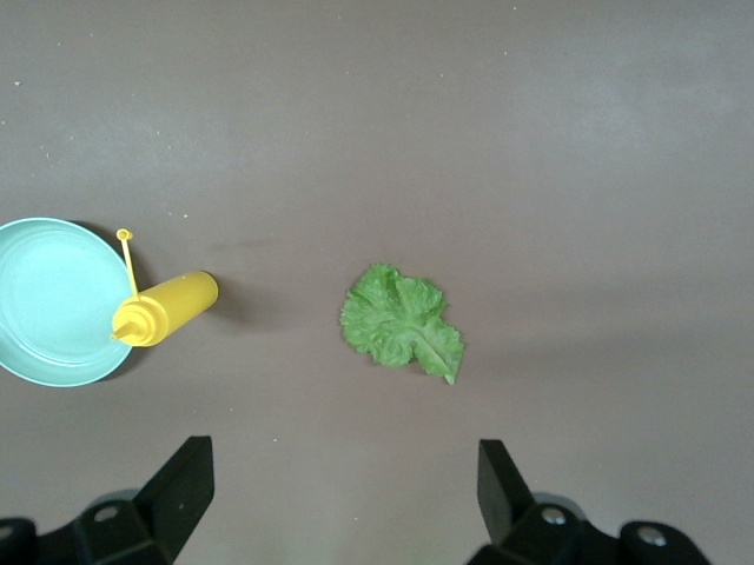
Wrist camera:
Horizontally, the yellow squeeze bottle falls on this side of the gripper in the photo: left
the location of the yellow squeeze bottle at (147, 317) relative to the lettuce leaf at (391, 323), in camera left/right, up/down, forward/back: 0.214m to the left, 0.017m up and 0.143m back
